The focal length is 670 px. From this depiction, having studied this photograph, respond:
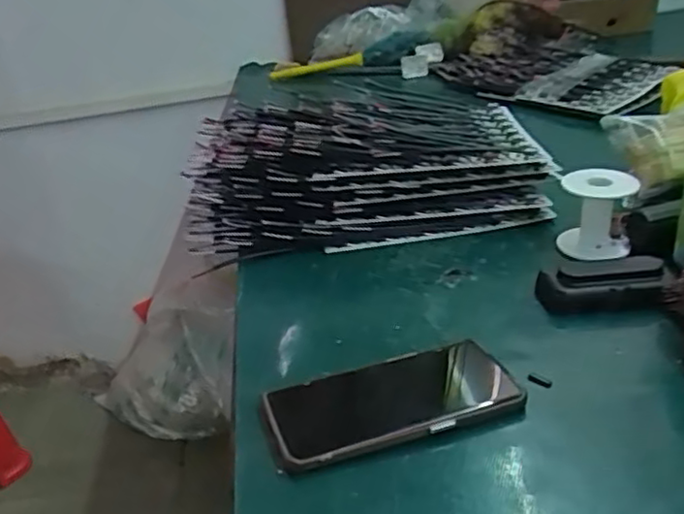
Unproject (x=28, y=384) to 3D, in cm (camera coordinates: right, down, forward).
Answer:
(-75.7, 30.8, 161.7)

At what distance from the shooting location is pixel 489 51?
1155 mm

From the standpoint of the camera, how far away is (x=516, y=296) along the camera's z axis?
550mm

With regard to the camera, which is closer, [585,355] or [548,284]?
[585,355]

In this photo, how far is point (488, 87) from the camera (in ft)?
3.334

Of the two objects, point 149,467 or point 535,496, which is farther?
point 149,467

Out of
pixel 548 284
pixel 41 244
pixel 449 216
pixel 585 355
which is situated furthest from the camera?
pixel 41 244

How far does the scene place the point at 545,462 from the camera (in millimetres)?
403

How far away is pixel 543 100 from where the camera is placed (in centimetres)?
94.6

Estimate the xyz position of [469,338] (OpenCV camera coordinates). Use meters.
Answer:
(0.094, 0.060, 0.492)

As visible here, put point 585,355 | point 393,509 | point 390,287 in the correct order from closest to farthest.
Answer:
point 393,509 → point 585,355 → point 390,287

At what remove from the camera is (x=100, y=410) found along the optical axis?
5.072 feet

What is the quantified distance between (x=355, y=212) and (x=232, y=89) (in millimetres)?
803

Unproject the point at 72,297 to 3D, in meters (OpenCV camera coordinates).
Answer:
(-0.638, 0.095, 1.583)

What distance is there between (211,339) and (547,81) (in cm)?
77.9

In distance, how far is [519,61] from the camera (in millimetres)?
1053

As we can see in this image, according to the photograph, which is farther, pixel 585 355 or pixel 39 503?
pixel 39 503

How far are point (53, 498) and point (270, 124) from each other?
1.015 meters

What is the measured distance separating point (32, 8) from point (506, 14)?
854mm

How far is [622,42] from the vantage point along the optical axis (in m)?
1.136

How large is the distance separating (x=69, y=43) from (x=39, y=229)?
0.444 metres

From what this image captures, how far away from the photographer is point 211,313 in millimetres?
1323

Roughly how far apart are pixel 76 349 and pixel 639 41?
137.4cm
